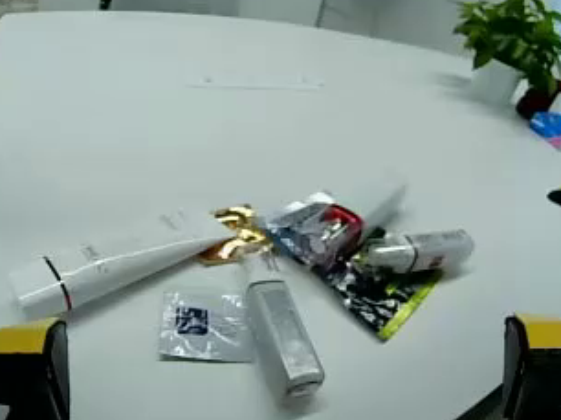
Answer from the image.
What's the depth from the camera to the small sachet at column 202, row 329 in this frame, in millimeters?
In camera coordinates, the small sachet at column 202, row 329 has a depth of 259 mm.

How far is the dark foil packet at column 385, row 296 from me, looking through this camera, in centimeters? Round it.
The distance between the lens and the dark foil packet at column 385, row 296 is 32 cm.

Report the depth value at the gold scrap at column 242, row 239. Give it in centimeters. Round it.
In camera coordinates, the gold scrap at column 242, row 239 has a depth of 34 cm.

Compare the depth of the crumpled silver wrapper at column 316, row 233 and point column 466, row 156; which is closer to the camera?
Weighing the crumpled silver wrapper at column 316, row 233 against point column 466, row 156 for camera distance, the nearer is the crumpled silver wrapper at column 316, row 233.

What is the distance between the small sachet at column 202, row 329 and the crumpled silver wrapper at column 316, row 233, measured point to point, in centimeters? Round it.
The Euclidean distance from the small sachet at column 202, row 329 to the crumpled silver wrapper at column 316, row 233 measures 13 cm.

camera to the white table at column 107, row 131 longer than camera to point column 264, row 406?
yes

